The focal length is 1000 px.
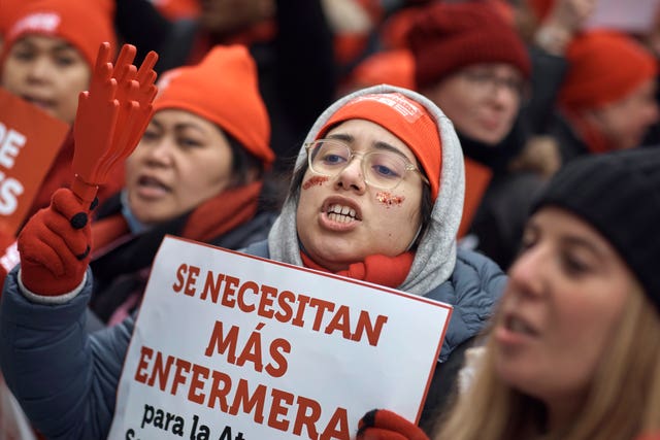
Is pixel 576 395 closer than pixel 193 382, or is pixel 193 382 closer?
pixel 576 395

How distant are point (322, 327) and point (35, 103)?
2155mm

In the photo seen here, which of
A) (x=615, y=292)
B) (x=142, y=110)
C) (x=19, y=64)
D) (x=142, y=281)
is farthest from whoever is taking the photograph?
(x=19, y=64)

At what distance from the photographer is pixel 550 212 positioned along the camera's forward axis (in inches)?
71.0

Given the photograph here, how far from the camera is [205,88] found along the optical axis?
3525 mm

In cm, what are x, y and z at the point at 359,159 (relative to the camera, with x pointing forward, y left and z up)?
(256, -7, 16)

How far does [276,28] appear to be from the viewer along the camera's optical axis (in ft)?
14.0

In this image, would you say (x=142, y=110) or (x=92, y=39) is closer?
(x=142, y=110)

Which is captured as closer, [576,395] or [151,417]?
[576,395]

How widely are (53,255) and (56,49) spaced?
77.6 inches

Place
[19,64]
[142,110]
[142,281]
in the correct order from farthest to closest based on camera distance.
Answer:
[19,64], [142,281], [142,110]

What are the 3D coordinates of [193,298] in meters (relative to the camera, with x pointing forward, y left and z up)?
(2.54, 0.35, -0.20)

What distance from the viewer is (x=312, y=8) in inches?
165

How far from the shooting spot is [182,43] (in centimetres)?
452

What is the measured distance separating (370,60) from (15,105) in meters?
3.04

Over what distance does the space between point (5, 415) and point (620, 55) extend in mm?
3648

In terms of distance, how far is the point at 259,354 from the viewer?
2.37 meters

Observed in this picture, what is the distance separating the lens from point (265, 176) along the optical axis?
3.71m

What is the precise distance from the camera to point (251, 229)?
10.5 feet

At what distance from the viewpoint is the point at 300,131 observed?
14.1 feet

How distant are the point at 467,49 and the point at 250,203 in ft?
5.03

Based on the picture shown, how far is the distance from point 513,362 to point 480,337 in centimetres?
58

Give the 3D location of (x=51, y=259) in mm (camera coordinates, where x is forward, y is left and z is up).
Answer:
(2322, 646, -91)
